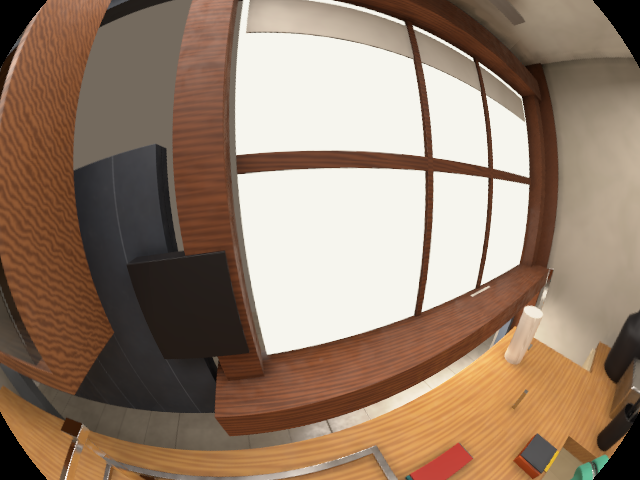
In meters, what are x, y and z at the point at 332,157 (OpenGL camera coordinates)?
(0.034, 0.226, -0.570)

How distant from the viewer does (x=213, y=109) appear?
0.38m

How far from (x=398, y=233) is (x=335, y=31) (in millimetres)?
722

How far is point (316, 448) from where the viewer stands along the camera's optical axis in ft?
1.63

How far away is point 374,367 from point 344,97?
32.69 inches

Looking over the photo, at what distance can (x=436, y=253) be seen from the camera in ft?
2.61

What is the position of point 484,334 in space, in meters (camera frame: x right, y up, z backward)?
(0.725, -0.417, -0.710)

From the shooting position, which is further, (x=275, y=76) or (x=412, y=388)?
(x=412, y=388)

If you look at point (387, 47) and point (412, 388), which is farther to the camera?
point (412, 388)

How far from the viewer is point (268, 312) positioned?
0.64m

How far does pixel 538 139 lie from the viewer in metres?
0.84

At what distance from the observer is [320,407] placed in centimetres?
49.4

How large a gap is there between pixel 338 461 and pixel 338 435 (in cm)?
11.5

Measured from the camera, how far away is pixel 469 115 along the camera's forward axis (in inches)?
27.75

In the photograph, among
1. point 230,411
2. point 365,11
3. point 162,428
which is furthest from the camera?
point 162,428

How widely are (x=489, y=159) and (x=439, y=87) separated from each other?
43.6 centimetres

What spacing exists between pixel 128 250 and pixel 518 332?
1505 mm

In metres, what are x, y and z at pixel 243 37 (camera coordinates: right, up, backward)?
(-0.222, 0.587, -0.413)

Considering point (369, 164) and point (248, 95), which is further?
point (369, 164)

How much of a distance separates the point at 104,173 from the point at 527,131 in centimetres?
220.2

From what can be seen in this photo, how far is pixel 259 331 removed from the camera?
2.53 m

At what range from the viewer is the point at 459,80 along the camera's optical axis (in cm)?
65.1

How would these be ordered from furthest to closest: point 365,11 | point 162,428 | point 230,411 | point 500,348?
point 162,428
point 500,348
point 365,11
point 230,411
